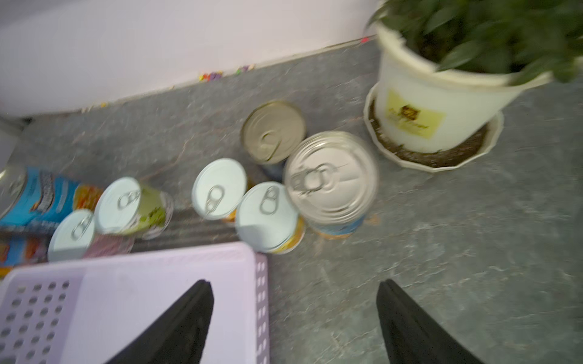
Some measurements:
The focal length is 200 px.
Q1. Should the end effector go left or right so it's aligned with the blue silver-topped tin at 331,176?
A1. right

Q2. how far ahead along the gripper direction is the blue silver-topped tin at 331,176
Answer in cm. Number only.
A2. 10.6

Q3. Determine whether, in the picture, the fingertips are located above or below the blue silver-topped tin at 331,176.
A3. below

